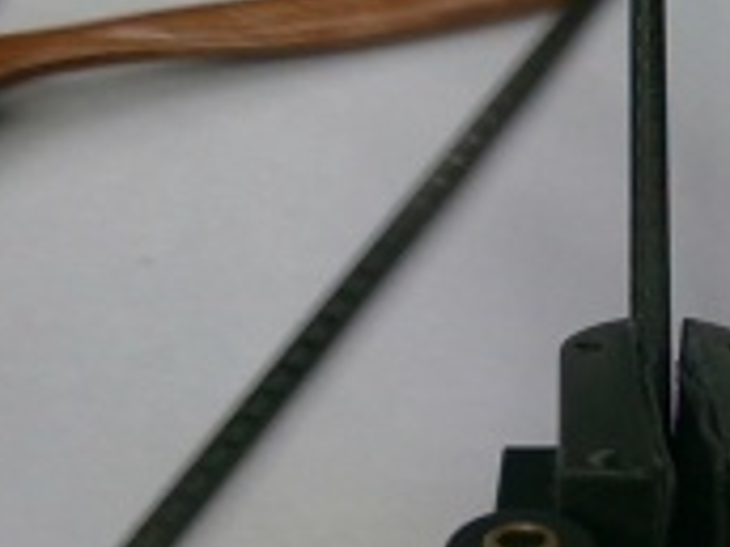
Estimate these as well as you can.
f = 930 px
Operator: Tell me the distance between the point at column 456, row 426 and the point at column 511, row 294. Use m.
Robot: About 0.023 m.
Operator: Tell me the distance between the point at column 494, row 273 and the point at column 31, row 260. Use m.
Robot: About 0.084 m.
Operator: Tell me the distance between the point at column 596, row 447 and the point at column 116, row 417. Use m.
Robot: About 0.103 m.
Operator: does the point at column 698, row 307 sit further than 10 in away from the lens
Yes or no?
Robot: no
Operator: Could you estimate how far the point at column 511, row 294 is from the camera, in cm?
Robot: Depth: 14.7 cm.
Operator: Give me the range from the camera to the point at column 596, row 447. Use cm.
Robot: Roughly 7.5 cm.
